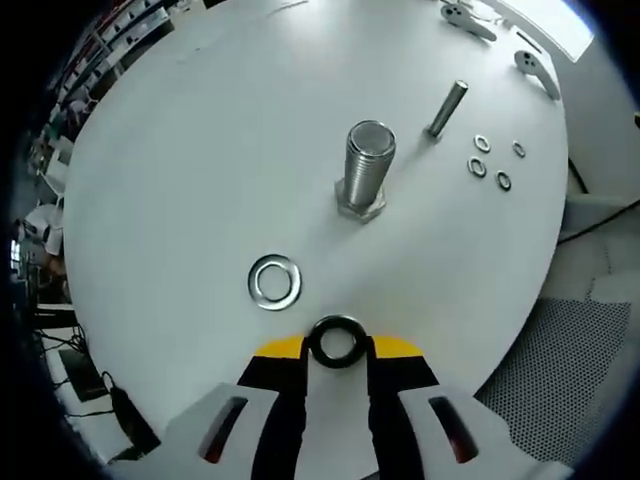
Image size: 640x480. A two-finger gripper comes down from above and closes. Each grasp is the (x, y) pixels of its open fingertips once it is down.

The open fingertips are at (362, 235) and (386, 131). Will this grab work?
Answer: Yes

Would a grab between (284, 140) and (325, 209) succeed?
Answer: No

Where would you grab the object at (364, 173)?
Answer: [[311, 166], [416, 179]]

